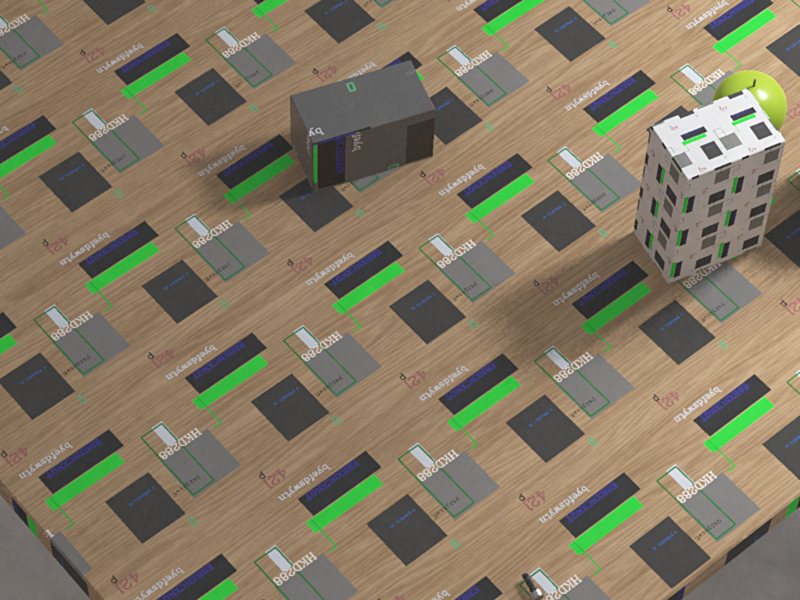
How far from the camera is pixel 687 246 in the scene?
7.759 ft

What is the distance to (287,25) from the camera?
2567 mm

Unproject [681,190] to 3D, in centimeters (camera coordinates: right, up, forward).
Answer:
(24.6, 9.6, 229.3)

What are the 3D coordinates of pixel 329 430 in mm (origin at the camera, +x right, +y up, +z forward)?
(-62, -115, 2310)

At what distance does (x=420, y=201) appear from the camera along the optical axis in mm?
2451

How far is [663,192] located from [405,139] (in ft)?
0.850

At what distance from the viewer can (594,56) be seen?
8.377 feet

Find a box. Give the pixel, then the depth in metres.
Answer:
(707, 185), 2.295 metres

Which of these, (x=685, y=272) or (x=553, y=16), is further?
(x=553, y=16)

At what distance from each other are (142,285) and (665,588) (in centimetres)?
55.2

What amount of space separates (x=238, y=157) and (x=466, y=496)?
0.421m

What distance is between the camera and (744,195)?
7.677ft

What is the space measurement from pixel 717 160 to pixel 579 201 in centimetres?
20.5

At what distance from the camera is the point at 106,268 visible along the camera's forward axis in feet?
7.878

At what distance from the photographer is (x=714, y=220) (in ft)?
7.711

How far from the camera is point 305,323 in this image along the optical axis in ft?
7.783

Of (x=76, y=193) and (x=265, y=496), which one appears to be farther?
(x=76, y=193)
